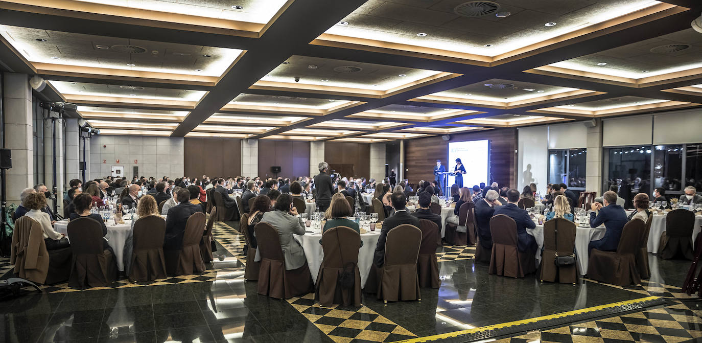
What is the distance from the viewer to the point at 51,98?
34.8ft

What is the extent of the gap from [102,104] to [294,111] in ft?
17.2

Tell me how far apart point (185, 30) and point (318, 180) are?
4868 mm

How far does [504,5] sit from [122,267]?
244 inches

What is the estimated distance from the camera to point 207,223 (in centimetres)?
736

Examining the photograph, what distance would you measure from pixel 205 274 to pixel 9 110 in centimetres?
500

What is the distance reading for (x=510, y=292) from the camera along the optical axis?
5715 mm

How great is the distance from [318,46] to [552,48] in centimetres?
333

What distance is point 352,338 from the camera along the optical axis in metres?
4.08

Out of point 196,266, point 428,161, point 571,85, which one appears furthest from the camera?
point 428,161

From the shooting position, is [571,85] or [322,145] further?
[322,145]

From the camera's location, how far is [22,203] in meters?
6.04

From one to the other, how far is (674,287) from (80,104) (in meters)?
13.3

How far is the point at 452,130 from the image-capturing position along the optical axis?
1966 centimetres

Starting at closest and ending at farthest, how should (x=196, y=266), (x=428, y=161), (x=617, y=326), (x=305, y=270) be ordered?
(x=617, y=326) → (x=305, y=270) → (x=196, y=266) → (x=428, y=161)

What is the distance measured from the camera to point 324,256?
4941 mm

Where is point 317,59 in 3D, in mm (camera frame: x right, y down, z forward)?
(-579, -1945, 7449)

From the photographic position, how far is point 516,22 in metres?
5.58

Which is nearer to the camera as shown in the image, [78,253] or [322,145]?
[78,253]

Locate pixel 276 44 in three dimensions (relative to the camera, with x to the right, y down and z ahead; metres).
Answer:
(-1.05, -1.78, 6.06)

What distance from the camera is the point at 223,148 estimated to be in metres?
23.8

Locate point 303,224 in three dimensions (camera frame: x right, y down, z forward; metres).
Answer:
(-0.61, 0.69, 5.56)

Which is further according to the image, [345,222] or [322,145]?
[322,145]
